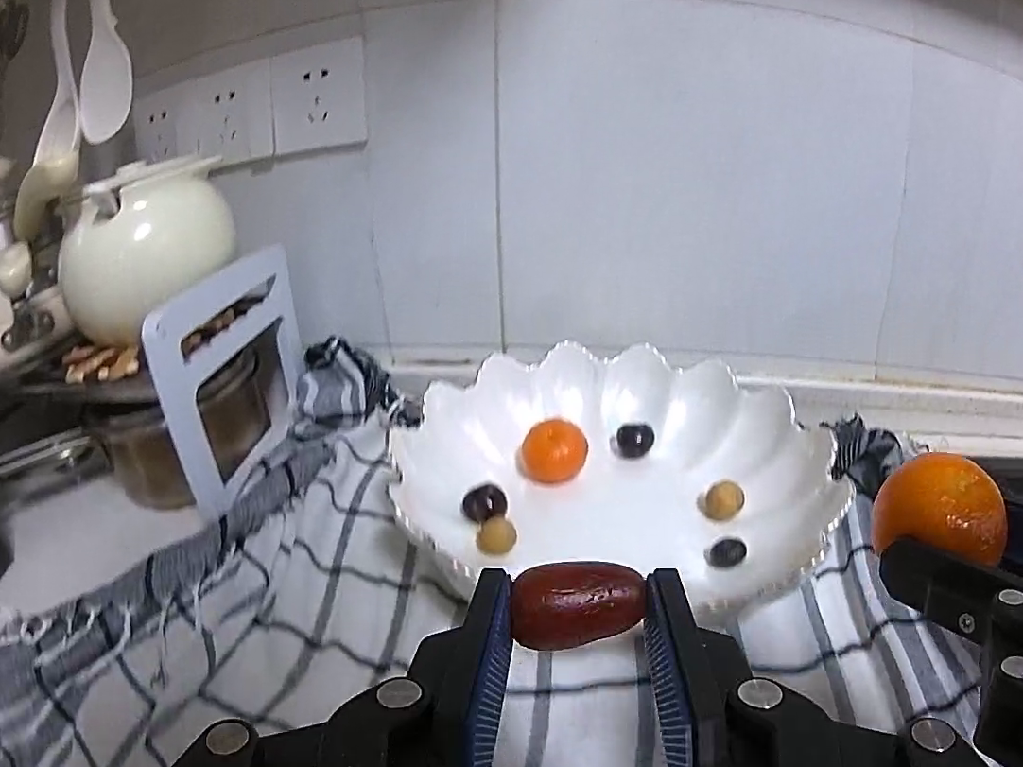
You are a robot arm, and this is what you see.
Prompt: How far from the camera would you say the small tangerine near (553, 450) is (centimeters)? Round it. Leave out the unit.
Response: 40

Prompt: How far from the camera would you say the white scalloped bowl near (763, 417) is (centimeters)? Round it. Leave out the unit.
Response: 41

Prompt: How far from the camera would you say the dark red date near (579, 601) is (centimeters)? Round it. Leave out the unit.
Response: 11

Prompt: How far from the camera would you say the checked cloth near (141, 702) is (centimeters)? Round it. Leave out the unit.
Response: 23

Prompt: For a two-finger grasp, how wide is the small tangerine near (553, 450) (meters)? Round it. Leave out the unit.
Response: 0.04

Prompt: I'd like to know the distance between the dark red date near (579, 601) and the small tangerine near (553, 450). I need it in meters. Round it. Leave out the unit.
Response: 0.29

